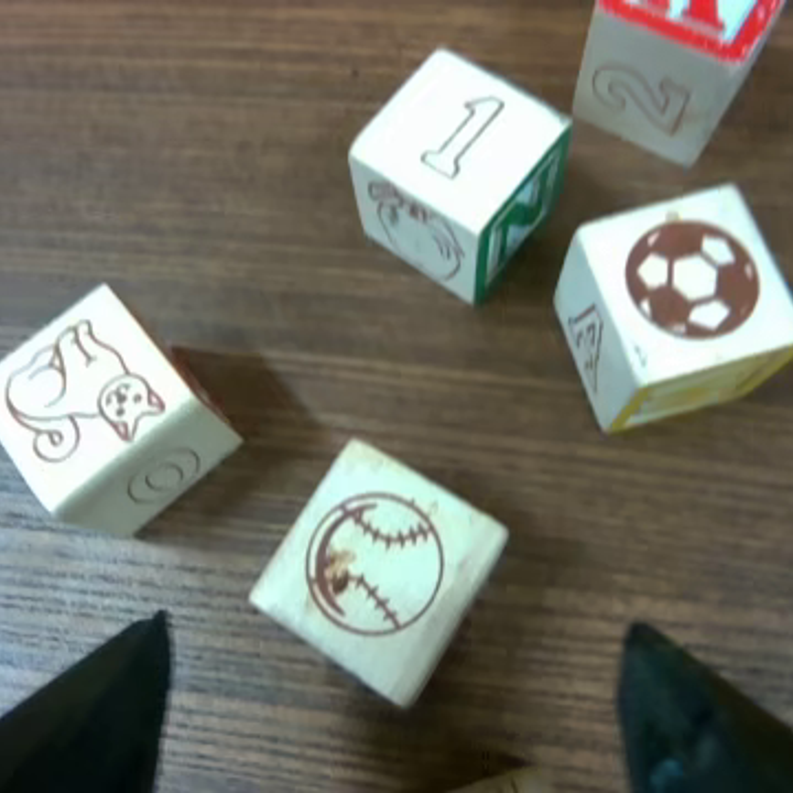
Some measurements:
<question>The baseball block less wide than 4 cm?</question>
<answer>Yes.</answer>
